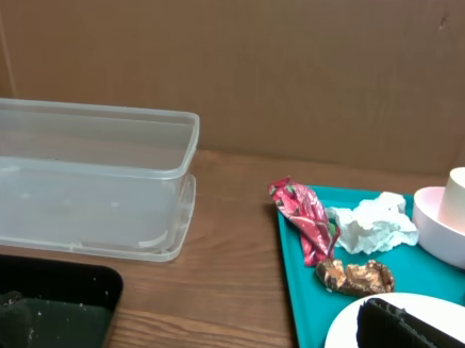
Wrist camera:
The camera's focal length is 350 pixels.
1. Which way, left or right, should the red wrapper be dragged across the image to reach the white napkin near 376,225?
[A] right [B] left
[A]
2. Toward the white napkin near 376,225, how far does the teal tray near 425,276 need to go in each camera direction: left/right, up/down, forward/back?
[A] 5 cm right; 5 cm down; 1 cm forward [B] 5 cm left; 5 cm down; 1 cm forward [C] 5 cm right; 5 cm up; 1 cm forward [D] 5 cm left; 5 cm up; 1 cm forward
[D]
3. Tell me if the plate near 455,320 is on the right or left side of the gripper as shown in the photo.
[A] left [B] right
[B]
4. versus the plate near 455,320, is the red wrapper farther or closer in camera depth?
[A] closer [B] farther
[B]
